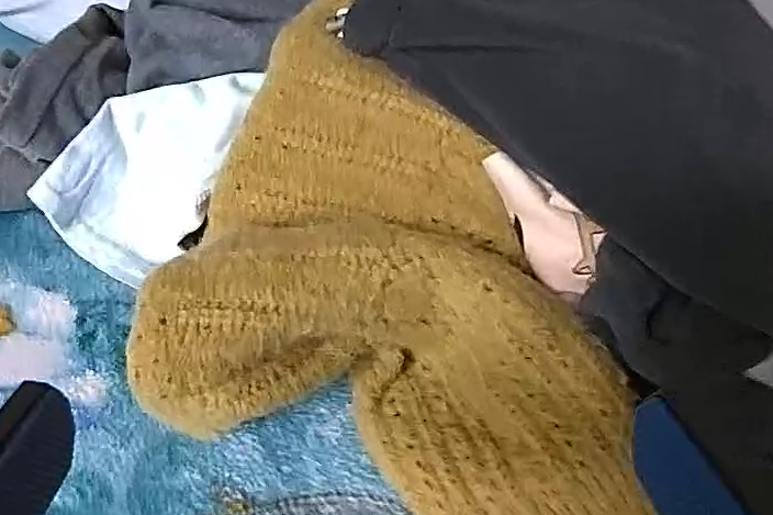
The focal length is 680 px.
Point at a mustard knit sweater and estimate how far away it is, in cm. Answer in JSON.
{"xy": [362, 246], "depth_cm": 23.8}
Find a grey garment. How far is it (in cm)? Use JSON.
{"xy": [215, 8], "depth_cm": 32.2}
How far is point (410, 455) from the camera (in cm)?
22.7
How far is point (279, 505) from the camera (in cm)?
22.2
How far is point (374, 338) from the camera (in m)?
0.240
